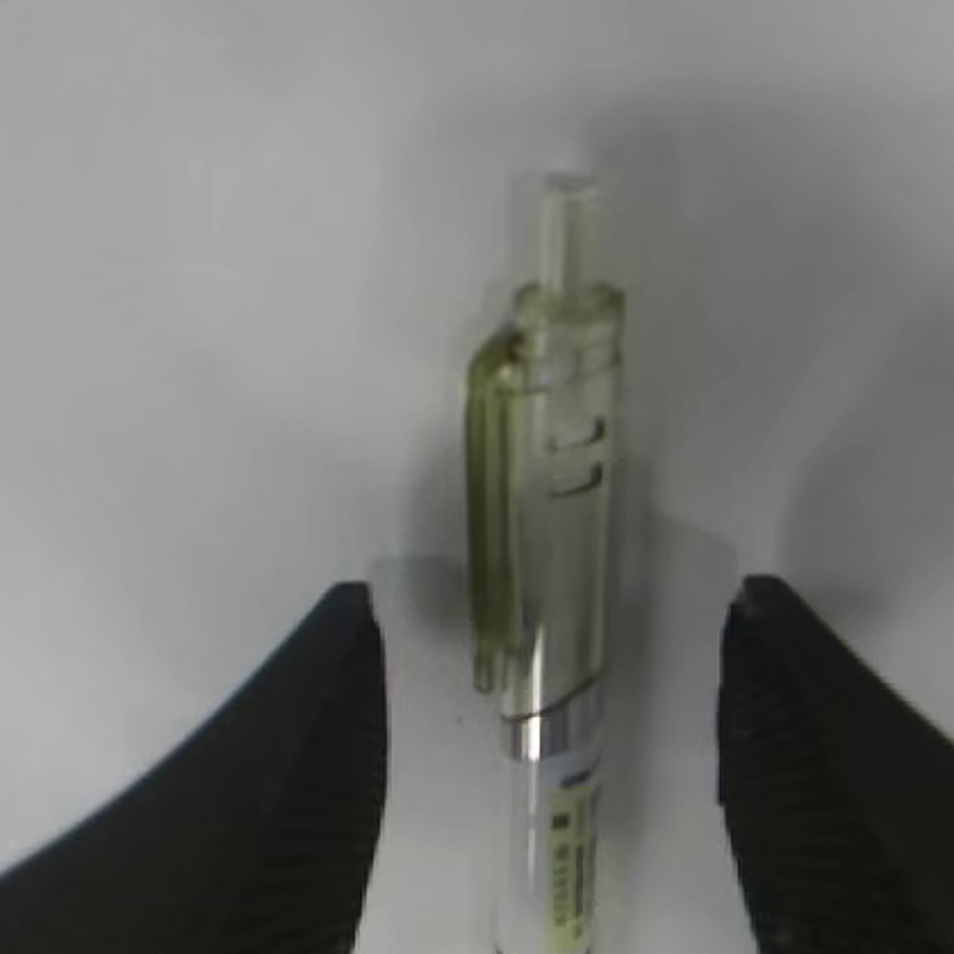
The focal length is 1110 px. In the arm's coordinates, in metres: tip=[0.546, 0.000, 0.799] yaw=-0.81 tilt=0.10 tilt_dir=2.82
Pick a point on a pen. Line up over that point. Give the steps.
Pen: at (554, 627)
Going straight down, the gripper lands at: (547, 612)
Gap right in the picture ≈ 0.001 m
Gap up in the picture ≈ 0.003 m
Picture right, in the arm's axes = (cos(yaw), sin(yaw)) = (cos(-0.81), sin(-0.81)) = (0.689, -0.724)
Picture up, in the arm's axes = (-sin(yaw), cos(yaw)) = (0.724, 0.689)
Move = gap right × picture right + gap up × picture up = 0.001 × (0.689, -0.724) + 0.003 × (0.724, 0.689) = (0.003, 0.001) m
Goal = tip + move = (0.546, 0.000) + (0.003, 0.001) = (0.549, 0.001) m
Length of the move = √(0.003² + 0.001²) = 0.003 m
Lined up before moving (within 0.02 m)? 0.003 < 0.02, so yes
